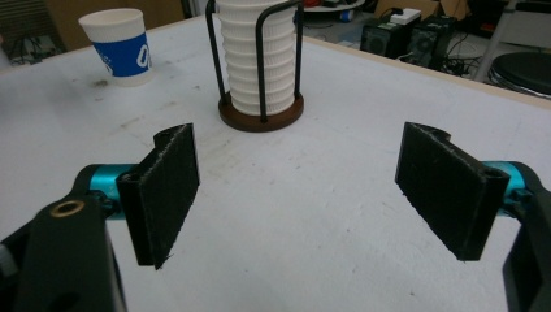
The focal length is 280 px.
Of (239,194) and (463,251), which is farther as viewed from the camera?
(239,194)

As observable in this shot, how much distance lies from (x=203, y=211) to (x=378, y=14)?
2.624 metres

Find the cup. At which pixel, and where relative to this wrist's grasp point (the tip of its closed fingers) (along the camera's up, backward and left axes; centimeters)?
[118, 44], offset (15.6, -26.5, 22.0)

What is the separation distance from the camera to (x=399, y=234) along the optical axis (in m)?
0.215

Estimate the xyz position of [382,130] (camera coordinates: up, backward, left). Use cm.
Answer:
(2.8, -31.7, -12.0)

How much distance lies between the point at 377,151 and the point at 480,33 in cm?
271.9

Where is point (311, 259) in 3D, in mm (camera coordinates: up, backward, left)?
(-75, -202, -26)

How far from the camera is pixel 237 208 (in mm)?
240

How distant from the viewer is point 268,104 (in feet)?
1.034

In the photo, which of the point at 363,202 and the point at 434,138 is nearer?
the point at 434,138

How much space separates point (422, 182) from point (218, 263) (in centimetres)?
15.7

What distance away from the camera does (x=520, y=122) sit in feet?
1.047

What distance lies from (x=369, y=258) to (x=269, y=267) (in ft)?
0.235

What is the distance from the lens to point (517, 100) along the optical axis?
0.354 metres

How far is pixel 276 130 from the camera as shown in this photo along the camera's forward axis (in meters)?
0.323

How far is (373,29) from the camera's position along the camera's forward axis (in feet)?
4.856

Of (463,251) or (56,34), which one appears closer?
(463,251)

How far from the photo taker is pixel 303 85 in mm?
406
